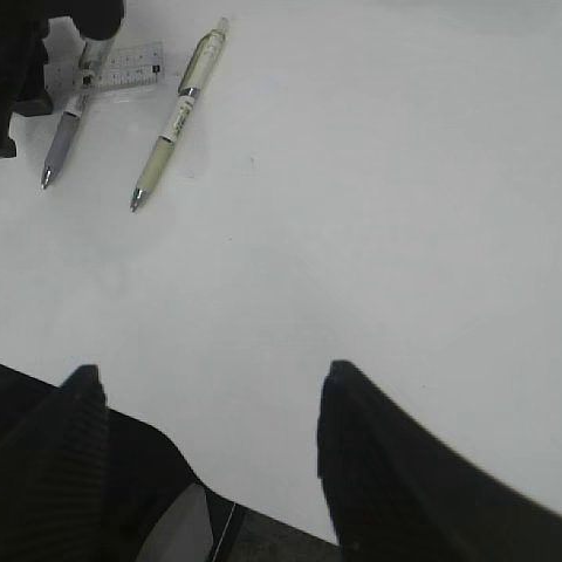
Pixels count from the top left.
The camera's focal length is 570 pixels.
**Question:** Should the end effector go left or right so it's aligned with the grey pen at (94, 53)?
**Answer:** That's left.

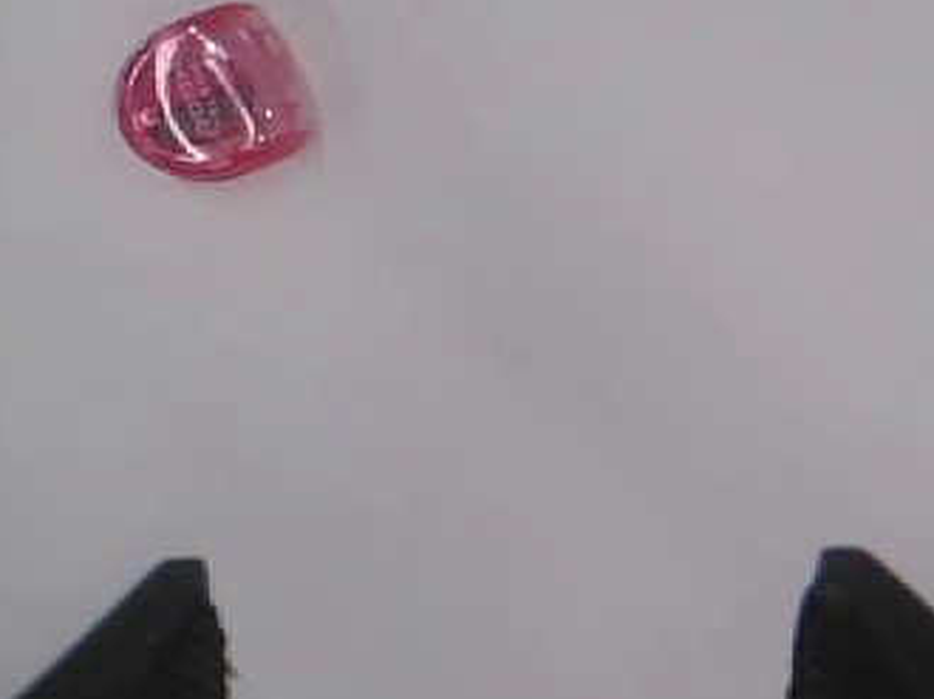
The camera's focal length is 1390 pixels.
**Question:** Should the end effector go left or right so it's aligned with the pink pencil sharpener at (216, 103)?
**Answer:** That's left.

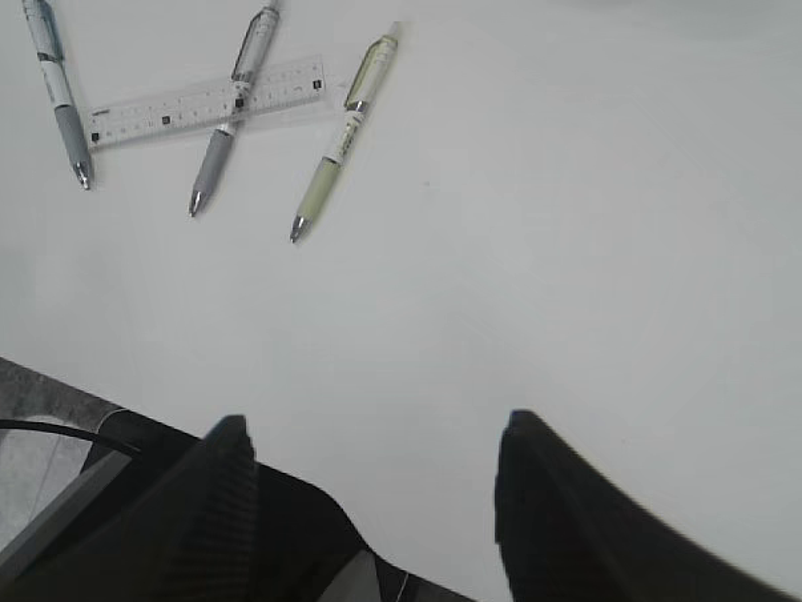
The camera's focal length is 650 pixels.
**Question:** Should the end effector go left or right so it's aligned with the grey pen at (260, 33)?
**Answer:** That's left.

